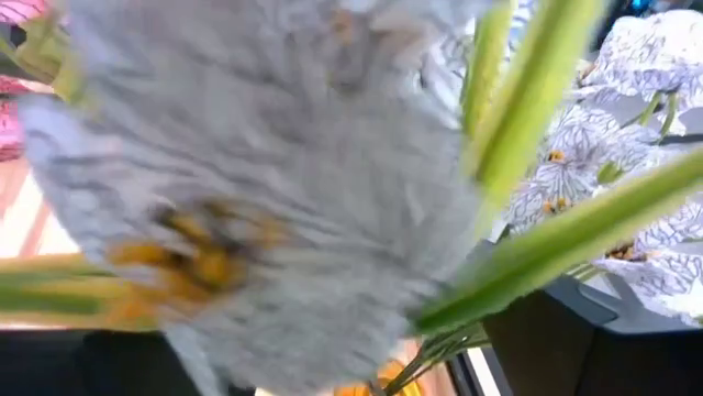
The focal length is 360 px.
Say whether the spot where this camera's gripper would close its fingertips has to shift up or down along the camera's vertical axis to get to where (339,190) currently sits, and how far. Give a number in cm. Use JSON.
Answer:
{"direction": "up", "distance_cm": 1.9}

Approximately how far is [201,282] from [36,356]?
1.10 inches

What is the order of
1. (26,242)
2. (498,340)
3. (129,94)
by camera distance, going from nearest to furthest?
(129,94)
(498,340)
(26,242)

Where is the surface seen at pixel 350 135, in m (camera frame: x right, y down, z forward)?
(0.000, -0.009, 0.058)

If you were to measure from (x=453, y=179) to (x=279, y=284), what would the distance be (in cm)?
3.6

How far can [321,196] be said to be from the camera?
6.0 cm

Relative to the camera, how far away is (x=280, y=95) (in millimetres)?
55

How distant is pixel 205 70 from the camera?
0.054 meters

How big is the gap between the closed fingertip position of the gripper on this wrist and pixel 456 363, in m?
0.292

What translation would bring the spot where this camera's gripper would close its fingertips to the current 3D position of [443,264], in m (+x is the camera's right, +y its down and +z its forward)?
(0.007, -0.005, -0.041)

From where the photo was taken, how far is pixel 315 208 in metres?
0.061

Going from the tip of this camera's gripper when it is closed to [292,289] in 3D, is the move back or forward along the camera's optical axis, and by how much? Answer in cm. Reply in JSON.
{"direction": "back", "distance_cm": 4.5}

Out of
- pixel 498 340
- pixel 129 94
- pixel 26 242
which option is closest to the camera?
pixel 129 94

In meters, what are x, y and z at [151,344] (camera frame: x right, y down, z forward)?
(-0.025, 0.019, 0.044)

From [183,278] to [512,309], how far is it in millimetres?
70

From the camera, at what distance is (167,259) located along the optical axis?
0.061 meters

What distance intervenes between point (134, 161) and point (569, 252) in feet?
0.262

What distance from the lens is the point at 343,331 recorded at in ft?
0.228

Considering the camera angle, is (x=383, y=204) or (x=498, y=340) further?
(x=498, y=340)

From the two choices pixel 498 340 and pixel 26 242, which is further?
pixel 26 242

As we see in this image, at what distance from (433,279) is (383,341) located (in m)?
0.016

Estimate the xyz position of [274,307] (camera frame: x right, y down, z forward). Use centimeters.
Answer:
(-1.4, 2.1, 6.5)

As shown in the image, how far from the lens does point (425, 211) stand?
0.209ft

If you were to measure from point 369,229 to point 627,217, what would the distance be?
0.048 metres

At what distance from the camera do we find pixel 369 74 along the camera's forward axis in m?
0.056

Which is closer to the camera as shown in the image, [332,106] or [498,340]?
[332,106]

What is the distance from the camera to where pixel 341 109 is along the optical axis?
2.23 inches
